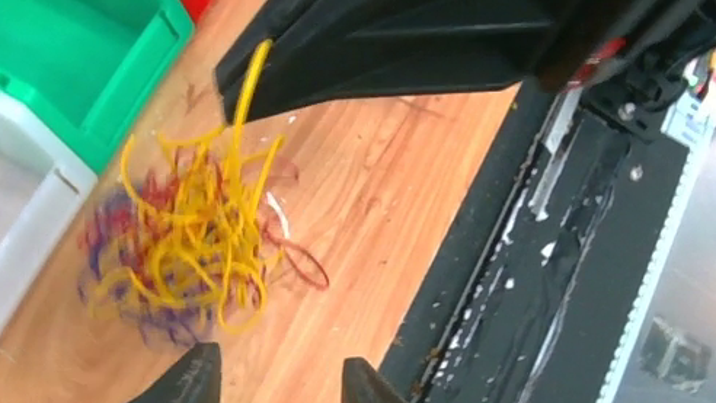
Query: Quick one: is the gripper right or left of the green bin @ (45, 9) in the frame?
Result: right
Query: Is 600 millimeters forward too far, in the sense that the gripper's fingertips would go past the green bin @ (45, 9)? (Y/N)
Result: Y
